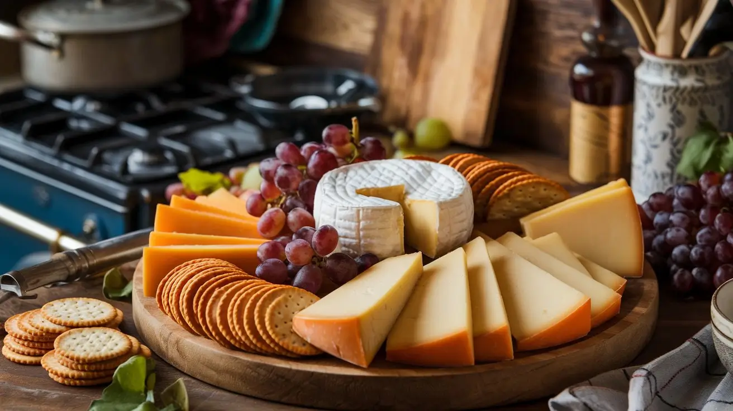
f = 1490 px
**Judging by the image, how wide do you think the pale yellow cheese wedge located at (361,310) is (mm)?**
44 mm

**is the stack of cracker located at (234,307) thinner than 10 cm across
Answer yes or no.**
yes

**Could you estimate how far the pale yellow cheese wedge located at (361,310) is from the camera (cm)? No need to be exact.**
95 cm

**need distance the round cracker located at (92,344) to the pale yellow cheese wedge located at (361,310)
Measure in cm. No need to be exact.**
19 cm

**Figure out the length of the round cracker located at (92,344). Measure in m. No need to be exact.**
0.05 m

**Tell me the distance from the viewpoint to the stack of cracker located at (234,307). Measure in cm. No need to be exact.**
97 cm

